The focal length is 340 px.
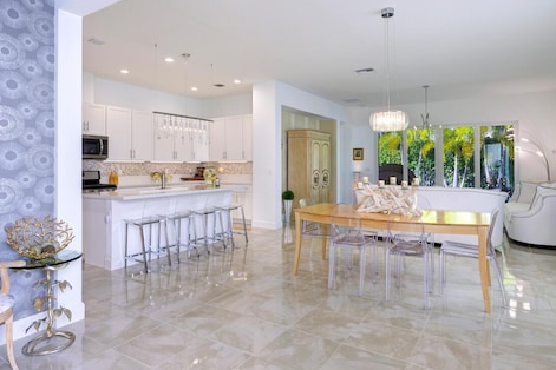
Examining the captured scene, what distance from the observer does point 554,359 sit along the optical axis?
7.09 ft

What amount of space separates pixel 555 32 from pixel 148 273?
580 centimetres

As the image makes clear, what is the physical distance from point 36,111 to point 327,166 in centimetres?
699

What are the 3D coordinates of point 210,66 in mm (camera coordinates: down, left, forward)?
(-1982, 1119, 5602)

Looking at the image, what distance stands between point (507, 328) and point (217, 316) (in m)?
2.26

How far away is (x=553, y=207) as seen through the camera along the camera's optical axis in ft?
16.1

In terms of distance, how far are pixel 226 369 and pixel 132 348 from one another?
2.38 feet

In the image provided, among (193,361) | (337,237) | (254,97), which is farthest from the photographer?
(254,97)

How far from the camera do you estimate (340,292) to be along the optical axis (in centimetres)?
336

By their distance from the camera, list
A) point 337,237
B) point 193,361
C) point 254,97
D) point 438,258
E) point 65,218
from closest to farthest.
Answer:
point 193,361
point 65,218
point 337,237
point 438,258
point 254,97

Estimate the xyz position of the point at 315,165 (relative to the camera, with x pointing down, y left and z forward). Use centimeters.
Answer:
(-48, -91, 815)

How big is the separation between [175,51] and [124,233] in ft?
8.70

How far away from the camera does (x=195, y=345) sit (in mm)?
2395

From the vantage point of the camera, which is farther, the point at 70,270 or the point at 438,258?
the point at 438,258

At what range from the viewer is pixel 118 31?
416 cm

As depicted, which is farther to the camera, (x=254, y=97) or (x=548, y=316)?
(x=254, y=97)

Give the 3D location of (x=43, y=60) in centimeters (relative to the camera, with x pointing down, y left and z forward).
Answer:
(-95, 178, 257)

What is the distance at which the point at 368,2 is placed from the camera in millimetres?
3371

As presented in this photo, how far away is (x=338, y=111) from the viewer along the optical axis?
8960mm

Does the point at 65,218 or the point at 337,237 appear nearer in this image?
the point at 65,218

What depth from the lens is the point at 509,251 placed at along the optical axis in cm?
494

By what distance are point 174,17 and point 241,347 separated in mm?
3406

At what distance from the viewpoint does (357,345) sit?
2.36 m
